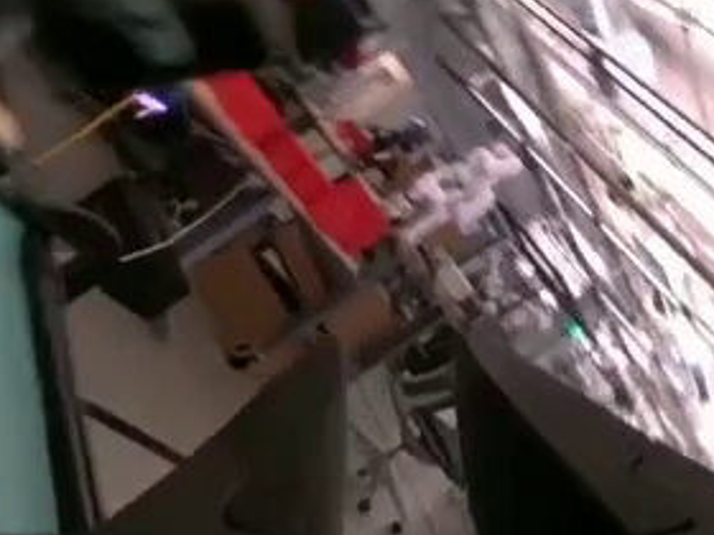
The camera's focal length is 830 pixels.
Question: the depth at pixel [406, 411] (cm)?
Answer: 394 centimetres

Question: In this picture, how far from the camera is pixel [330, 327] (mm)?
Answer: 3616 millimetres

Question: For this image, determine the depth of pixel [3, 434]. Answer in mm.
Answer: 428 millimetres

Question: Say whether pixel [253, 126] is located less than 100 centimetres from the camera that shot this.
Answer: no

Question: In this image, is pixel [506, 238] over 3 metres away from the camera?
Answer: yes

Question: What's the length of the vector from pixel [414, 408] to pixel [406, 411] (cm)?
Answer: 4 centimetres

